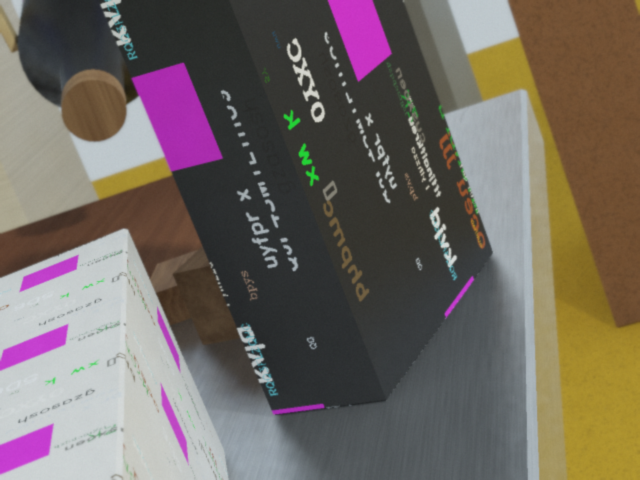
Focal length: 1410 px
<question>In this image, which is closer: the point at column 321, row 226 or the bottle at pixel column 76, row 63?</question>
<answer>Closer: the point at column 321, row 226</answer>
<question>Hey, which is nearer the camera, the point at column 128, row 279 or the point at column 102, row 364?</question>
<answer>Closer: the point at column 102, row 364</answer>
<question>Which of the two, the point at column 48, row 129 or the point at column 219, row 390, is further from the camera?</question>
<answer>The point at column 48, row 129 is more distant.</answer>
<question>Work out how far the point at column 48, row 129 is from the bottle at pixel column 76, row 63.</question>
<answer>Looks like 1.79 m.</answer>
